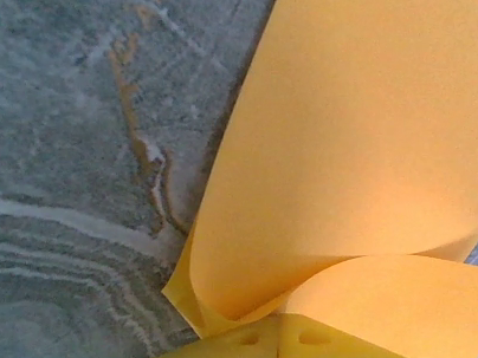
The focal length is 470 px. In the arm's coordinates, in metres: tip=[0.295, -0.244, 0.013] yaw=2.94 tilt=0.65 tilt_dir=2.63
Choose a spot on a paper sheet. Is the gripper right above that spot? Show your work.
Paper sheet: pixel (446, 17)
Spot straight below the gripper: (270, 336)
Error right in the image ≈ 0.033 m
Error up in the image ≈ 0.059 m
Image right, in the arm's axes = (cos(yaw), sin(yaw)) = (cos(2.94), sin(2.94)) = (-0.980, 0.200)
Image up, in the arm's axes = (-sin(yaw), cos(yaw)) = (-0.200, -0.980)
Move = error right × image right + error up × image up = 0.033 × (-0.980, 0.200) + 0.059 × (-0.200, -0.980) = (-0.044, -0.051) m
Target = tip + move = (0.295, -0.244) + (-0.044, -0.051) = (0.251, -0.295) m
Length of the move = √((-0.044)² + (-0.051)²) = 0.067 m
Lined up (within 0.02 m)? 0.067 ≥ 0.02, so no
